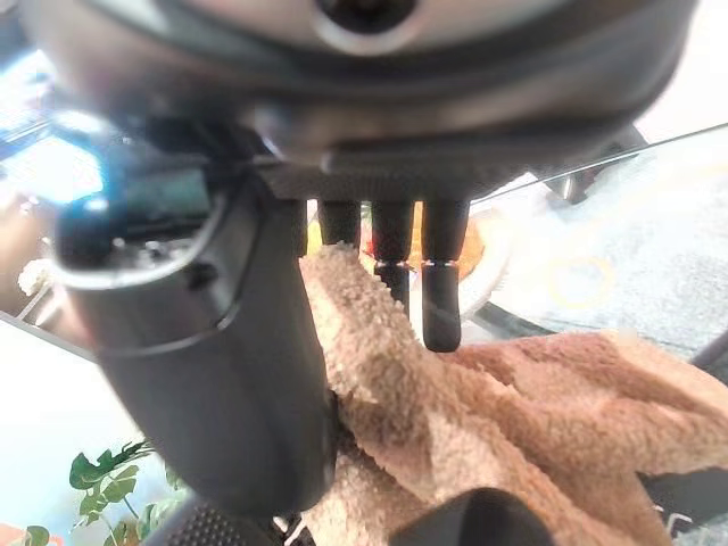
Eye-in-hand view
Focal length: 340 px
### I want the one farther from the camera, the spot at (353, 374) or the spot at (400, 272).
The spot at (400, 272)

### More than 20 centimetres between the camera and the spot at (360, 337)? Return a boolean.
False

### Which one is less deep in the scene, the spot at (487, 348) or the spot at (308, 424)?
The spot at (308, 424)

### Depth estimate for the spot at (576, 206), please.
88.1 centimetres

